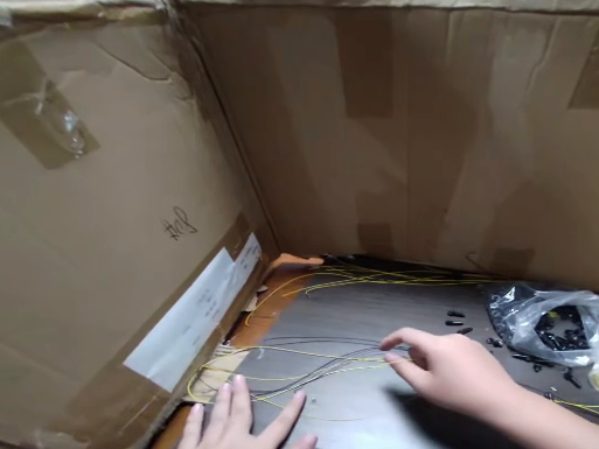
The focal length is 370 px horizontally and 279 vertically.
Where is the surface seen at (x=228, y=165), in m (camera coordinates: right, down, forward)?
(-0.079, -0.089, 0.535)

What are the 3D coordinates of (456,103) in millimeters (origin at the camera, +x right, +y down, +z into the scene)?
(164, -164, 407)

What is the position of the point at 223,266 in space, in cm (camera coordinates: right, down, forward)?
(-9.2, 7.2, 50.0)

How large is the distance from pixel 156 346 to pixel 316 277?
0.275m

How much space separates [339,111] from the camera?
476 millimetres

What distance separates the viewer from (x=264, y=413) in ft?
1.164

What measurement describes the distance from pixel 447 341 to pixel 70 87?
36.6cm

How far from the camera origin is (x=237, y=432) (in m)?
0.326

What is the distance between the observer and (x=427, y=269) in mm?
582

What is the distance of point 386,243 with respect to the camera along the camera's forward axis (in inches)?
23.55

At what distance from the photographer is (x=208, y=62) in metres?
0.487

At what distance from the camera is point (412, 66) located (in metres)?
0.409

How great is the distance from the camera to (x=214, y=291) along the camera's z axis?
0.478 m

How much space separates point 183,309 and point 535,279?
481 millimetres

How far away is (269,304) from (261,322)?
0.041 m

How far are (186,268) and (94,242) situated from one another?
0.109 metres

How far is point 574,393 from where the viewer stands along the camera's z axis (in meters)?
0.298
